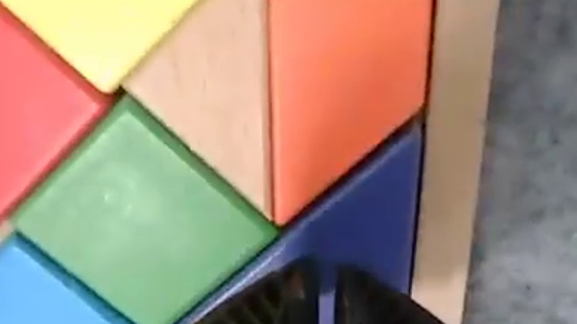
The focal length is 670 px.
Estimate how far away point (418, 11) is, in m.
0.106
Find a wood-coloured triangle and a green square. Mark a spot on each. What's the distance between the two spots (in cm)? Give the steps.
Wood-coloured triangle: at (216, 92), depth ≈ 11.2 cm
Green square: at (142, 211), depth ≈ 12.0 cm
Offset in the image plane ≈ 2.5 cm
Depth offset = 12.0 - 11.2 = 0.8 cm
Distance = √(offset in the image plane² + depth offset²) = √(2.5² + 0.8²) = 2.6 cm
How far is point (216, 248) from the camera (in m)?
0.123
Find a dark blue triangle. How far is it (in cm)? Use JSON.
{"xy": [372, 205], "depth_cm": 12.0}
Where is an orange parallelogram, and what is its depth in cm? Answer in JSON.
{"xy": [350, 9], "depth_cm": 10.6}
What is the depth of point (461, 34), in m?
0.107
